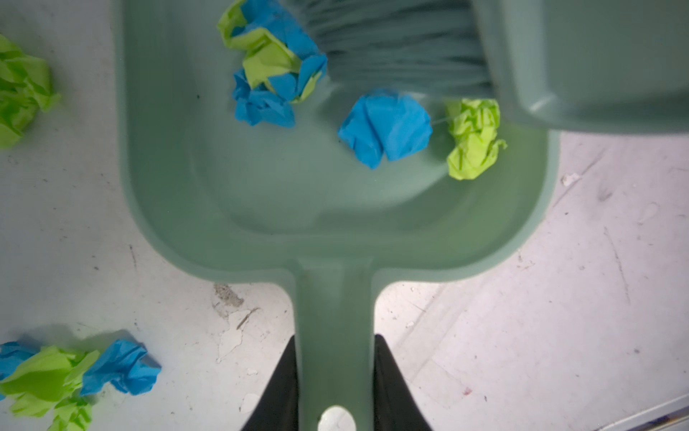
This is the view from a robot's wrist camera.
Which one is closer to the lens, the paper scraps @ (386, 126) or the spot at pixel (582, 254), in this image? -> the paper scraps @ (386, 126)
Which one is closer to the lens, the spot at pixel (286, 150) or the spot at pixel (473, 395), in this image? -> the spot at pixel (286, 150)
Which one is closer to the lens, the spot at pixel (246, 60) or the spot at pixel (548, 290), in this image? -> the spot at pixel (246, 60)
